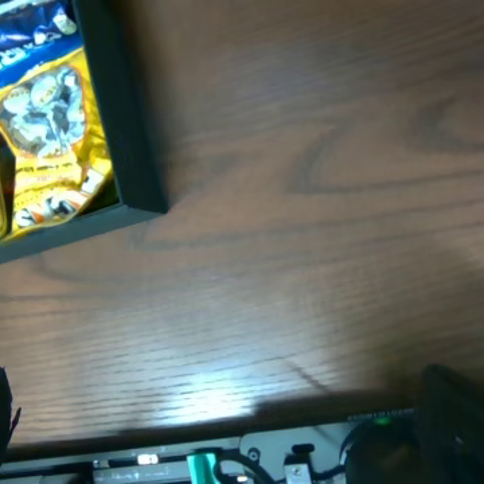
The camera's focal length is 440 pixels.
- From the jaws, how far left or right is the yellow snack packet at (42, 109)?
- 12.4 centimetres to the left
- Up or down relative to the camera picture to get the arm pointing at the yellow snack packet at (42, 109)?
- up
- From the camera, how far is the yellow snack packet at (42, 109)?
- 32.3 centimetres
